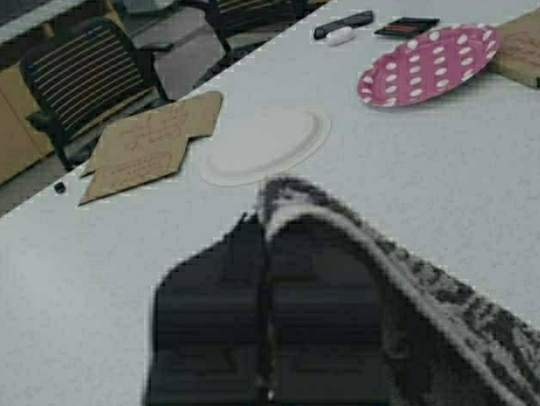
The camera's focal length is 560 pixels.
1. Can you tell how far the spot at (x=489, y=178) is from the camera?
Approx. 56.1 centimetres
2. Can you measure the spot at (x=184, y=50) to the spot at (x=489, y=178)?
Approx. 431.8 centimetres
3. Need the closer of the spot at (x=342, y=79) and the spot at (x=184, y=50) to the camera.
The spot at (x=342, y=79)
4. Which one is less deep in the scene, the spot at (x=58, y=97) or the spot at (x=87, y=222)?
The spot at (x=87, y=222)
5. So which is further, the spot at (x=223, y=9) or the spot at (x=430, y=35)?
The spot at (x=223, y=9)
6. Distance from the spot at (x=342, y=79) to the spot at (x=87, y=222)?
Approx. 46.3 centimetres
